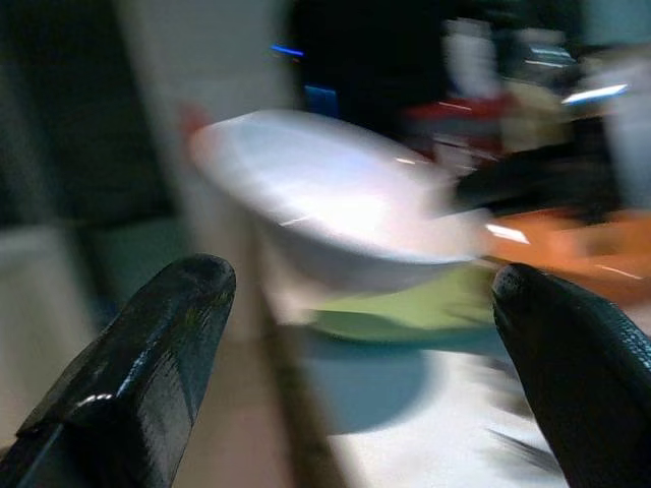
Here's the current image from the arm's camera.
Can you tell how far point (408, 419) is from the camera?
0.272m

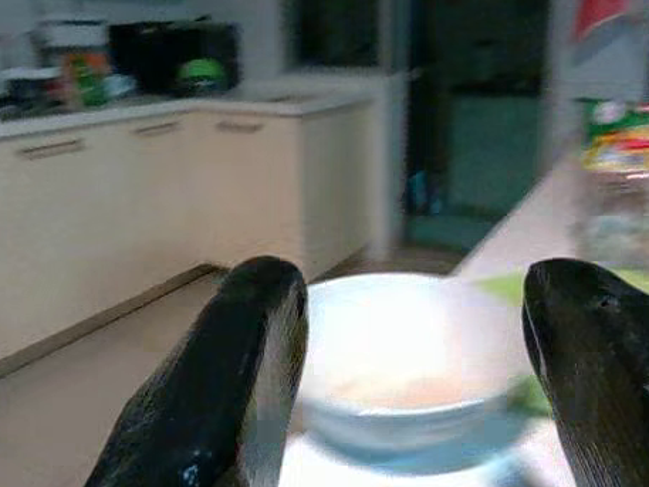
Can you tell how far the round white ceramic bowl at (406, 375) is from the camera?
0.396m

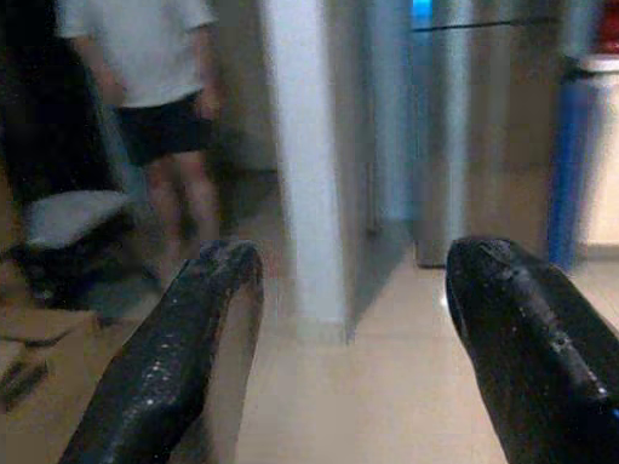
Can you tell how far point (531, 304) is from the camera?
0.071m

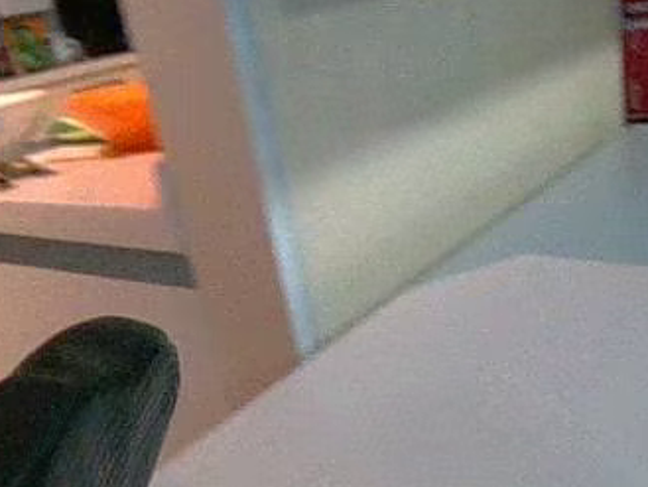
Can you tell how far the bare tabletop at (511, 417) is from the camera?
0.374m

